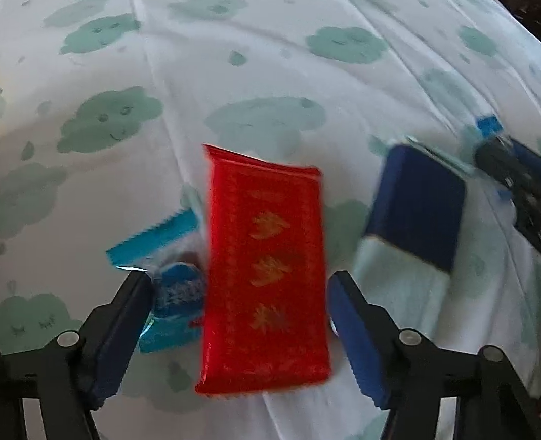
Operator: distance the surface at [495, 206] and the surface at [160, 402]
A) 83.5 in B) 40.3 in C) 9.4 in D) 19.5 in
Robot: C
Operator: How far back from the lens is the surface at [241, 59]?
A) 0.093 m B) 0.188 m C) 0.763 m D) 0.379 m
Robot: B
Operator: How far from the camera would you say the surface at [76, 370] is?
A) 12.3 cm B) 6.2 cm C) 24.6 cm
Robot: B
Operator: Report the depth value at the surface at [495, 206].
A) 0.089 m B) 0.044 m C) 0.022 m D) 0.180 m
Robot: D
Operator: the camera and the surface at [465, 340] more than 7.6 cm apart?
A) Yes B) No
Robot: A
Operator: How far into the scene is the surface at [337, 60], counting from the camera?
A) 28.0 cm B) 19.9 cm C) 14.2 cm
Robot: B
